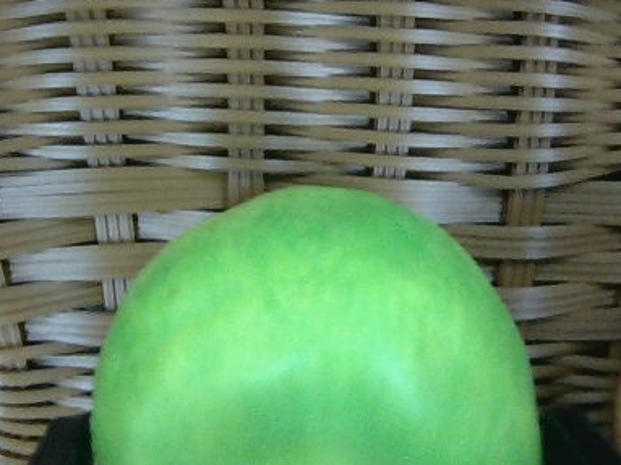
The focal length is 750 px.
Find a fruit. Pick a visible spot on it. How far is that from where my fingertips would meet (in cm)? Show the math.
Where the fingertips would meet: at (313, 436), depth: about 16.0 cm
Fruit: at (312, 379), depth: about 11.9 cm
Forward = object depth - fingertip depth = 11.9 - 16.0 = -4.1 cm
Right of the fingertips: about -0.3 cm
Down from the fingertips: about -2.4 cm
Straight-line distance = sqrt(forward^2 + right^2 + down^2) = sqrt((-4.1)^2 + (-0.3)^2 + (-2.4)^2) = 4.8 cm
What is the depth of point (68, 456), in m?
0.130
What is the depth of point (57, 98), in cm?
16.8
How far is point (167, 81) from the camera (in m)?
0.168
